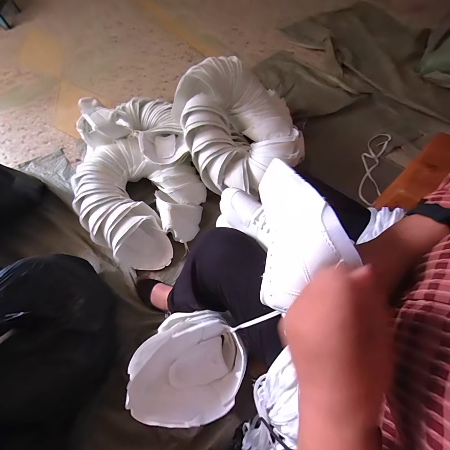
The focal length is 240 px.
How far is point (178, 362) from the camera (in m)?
0.43
